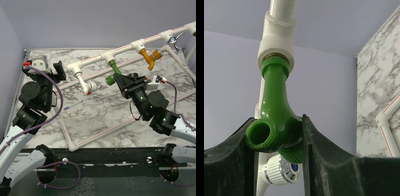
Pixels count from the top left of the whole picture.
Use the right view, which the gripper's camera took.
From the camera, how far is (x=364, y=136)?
69.5 cm

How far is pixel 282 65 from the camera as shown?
161 millimetres

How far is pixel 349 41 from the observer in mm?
833

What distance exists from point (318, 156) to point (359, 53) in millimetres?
878

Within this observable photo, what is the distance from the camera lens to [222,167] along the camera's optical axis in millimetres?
59

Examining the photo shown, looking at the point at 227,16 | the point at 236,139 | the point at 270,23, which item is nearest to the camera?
the point at 236,139

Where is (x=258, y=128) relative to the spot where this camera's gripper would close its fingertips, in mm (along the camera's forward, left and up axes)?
(-35, 10, 0)

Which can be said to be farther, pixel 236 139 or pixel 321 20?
pixel 321 20

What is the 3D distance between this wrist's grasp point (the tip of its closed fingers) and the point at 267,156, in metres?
0.129

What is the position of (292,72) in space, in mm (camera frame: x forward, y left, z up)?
(850, 46, 122)

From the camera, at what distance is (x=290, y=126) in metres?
0.129

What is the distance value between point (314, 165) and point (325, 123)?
73.6 centimetres

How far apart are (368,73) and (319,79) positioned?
0.222m

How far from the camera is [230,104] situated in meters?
0.737

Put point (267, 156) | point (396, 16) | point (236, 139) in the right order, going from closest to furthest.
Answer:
1. point (236, 139)
2. point (267, 156)
3. point (396, 16)

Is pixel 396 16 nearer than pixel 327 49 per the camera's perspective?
Yes

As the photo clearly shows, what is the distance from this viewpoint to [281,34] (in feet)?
0.580

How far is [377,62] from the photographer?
27.70 inches

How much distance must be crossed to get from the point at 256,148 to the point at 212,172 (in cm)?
5.4

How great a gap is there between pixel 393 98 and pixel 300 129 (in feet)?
1.702

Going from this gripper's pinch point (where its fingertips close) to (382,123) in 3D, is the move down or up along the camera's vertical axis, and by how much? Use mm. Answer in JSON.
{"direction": "down", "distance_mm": 58}

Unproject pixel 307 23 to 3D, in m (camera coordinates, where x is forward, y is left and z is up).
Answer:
(0.753, -0.022, 0.313)

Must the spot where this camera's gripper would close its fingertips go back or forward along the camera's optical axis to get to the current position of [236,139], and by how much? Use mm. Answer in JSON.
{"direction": "back", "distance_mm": 55}

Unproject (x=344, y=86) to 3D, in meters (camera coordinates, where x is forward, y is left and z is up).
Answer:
(0.882, -0.203, 0.054)

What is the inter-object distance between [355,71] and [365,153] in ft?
1.408

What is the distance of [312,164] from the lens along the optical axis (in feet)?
0.252

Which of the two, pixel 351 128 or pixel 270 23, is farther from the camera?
pixel 351 128
